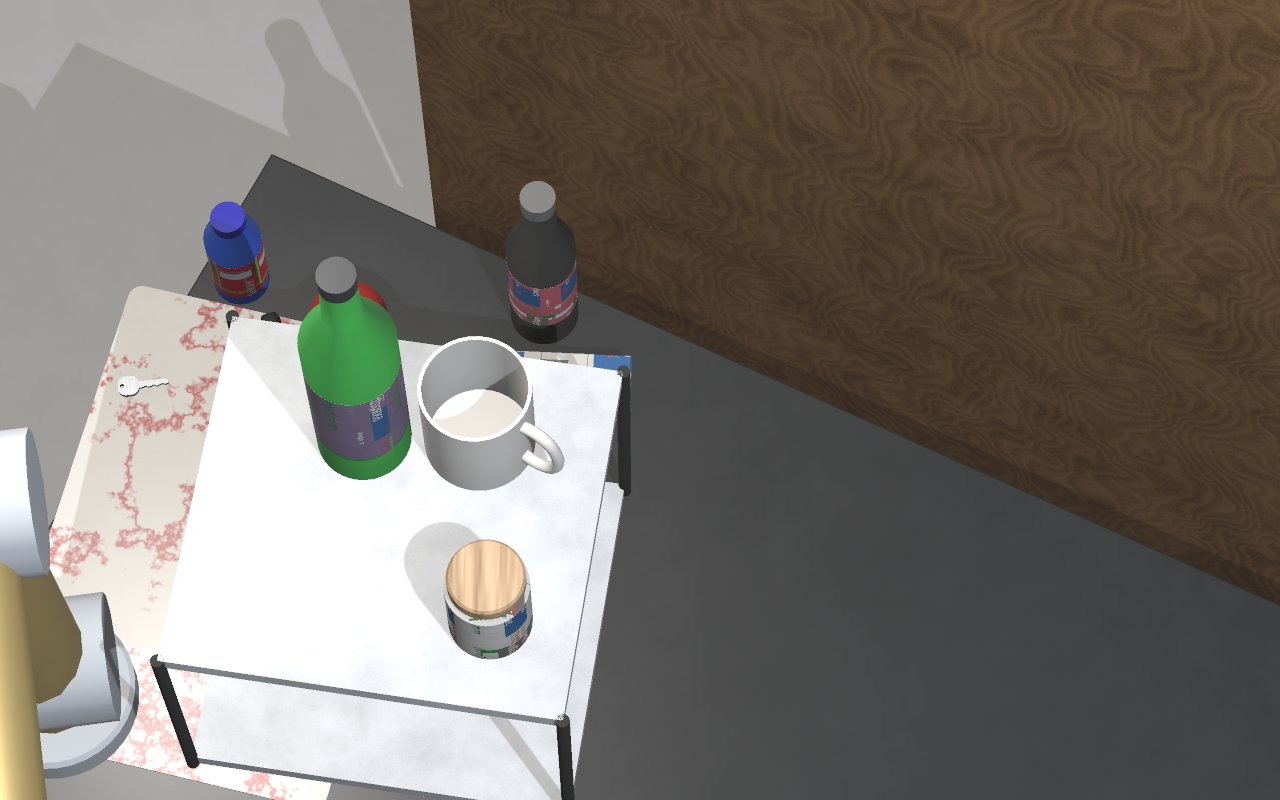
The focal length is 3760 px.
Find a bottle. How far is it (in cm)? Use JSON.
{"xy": [353, 377], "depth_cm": 282.3}
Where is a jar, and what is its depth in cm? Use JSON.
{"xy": [488, 599], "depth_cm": 285.0}
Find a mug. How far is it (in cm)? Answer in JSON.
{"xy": [481, 415], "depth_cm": 301.7}
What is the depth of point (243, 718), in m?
3.174
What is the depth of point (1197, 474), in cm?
374.3
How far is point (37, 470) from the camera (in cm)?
273.7
